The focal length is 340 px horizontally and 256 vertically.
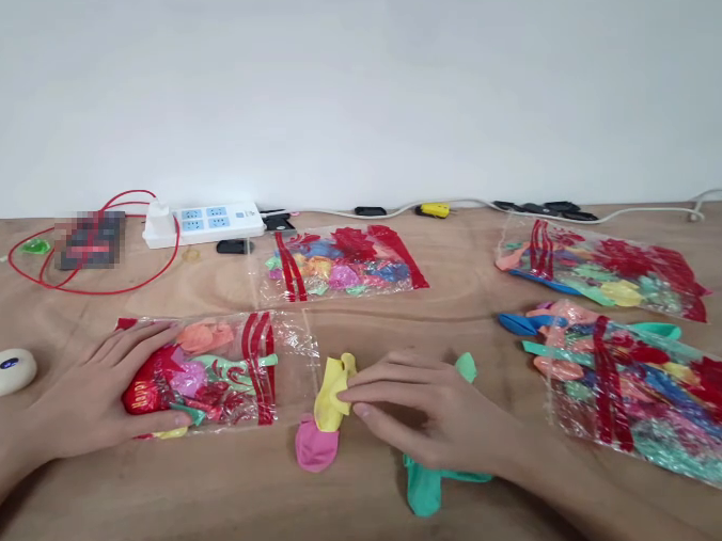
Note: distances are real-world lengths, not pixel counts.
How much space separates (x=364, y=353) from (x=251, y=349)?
0.495 ft

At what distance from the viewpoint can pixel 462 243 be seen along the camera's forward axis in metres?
0.622

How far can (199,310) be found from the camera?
42.0 cm

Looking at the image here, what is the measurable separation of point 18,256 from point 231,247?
0.340 m

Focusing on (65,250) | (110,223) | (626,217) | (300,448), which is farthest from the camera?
(626,217)

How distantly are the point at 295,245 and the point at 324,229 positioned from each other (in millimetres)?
61

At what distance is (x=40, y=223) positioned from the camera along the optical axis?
1.602ft

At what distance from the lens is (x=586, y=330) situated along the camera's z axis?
475 millimetres

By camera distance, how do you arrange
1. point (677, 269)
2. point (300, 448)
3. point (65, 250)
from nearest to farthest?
point (300, 448)
point (65, 250)
point (677, 269)

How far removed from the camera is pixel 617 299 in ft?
1.816

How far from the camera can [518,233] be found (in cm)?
62.5

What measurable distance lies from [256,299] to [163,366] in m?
0.149

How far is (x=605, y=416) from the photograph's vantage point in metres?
0.412

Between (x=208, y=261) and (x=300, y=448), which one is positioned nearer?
(x=300, y=448)

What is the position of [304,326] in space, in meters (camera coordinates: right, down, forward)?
(-0.068, 0.085, 0.405)

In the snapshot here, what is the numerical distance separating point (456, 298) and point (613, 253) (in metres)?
0.255

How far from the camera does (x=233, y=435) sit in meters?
0.330

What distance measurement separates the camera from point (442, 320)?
490 mm

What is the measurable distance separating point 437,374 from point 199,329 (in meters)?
0.247

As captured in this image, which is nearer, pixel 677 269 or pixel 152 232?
pixel 152 232

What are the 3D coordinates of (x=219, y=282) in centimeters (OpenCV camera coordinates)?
(-20.1, 2.4, 45.9)

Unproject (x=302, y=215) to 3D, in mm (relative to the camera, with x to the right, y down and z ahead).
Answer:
(-108, -132, 603)

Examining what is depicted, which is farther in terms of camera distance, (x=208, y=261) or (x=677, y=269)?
(x=677, y=269)
